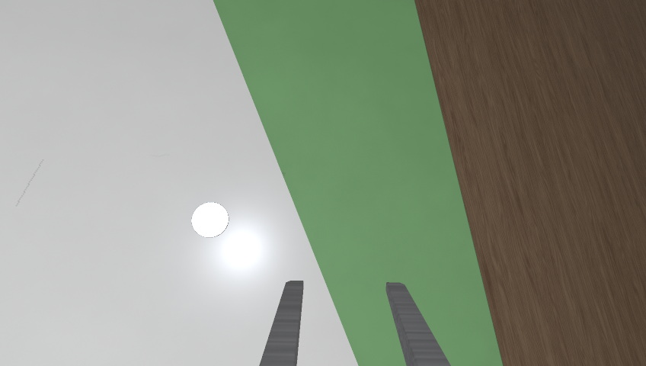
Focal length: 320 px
the coin lateral side vs the fingertips: left
the spot at pixel (123, 263) lateral side vs the fingertips: left
approach-axis distance from fingertips to the coin: 6.6 centimetres
the spot at pixel (8, 184) forward separation from the fingertips along the gripper's pointing direction: 5.6 centimetres
end effector tip to the spot at pixel (222, 341) distance: 9.6 centimetres
the spot at pixel (123, 263) depth (from camera): 17.3 centimetres
the spot at pixel (8, 184) left-right offset from the jaws: 17.6 centimetres to the left
